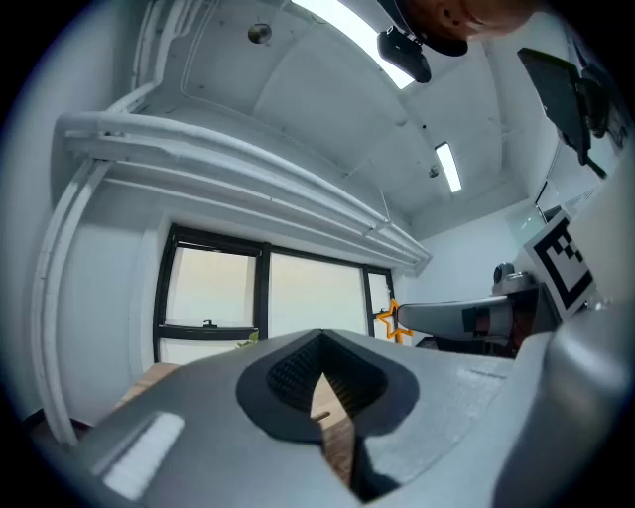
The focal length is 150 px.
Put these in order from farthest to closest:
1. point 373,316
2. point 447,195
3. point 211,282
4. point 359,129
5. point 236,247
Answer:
point 447,195
point 373,316
point 359,129
point 236,247
point 211,282

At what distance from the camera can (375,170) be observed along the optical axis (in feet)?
7.284

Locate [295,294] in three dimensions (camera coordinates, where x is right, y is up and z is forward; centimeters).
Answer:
(-24.5, -43.0, 156.0)

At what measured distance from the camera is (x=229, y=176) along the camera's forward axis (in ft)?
2.780

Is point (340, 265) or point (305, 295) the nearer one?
point (305, 295)

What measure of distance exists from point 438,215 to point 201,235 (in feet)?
14.113

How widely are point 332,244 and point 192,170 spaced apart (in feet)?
4.687

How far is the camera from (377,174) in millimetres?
2301

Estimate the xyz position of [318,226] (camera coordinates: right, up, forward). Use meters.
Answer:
(0.010, 0.299, 1.613)

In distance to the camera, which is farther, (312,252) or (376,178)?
(376,178)

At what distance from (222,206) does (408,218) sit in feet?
13.138

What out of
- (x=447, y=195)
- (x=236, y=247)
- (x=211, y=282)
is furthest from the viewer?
(x=447, y=195)

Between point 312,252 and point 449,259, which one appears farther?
point 449,259

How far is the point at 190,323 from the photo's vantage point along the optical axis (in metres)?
0.901

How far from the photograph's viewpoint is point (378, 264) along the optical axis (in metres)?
2.453

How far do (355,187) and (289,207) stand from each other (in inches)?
56.60

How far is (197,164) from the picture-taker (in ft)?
2.331

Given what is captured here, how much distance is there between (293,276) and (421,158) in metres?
2.715

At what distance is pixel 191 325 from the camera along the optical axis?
0.905 meters

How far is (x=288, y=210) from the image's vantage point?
1343 mm

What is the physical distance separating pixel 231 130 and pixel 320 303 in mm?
2144

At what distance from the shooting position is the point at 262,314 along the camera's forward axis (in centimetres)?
121.7

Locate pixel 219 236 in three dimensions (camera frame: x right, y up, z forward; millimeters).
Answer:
(-891, 159, 1213)
